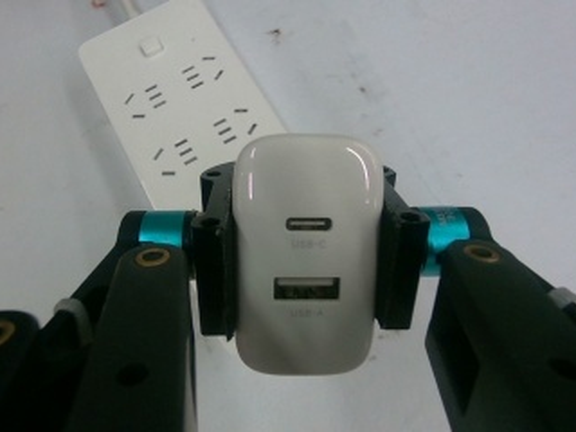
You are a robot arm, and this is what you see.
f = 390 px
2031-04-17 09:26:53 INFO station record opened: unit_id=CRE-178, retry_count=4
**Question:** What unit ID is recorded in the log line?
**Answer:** The unit ID is CRE-178.

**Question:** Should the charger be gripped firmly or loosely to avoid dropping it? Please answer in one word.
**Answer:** Firmly

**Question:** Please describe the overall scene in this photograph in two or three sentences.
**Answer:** A gripper with black jaws and teal accents is holding a white charger with a USB-C port and a USB-A port. Behind it, a white power strip with several sockets lies on a pale surface that bears a few small dark marks.

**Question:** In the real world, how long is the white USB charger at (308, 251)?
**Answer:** Roughly 0.059 metres

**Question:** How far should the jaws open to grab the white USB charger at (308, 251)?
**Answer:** Roughly 0.033 metres

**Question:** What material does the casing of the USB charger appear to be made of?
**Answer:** The casing appears to be made of glossy plastic.

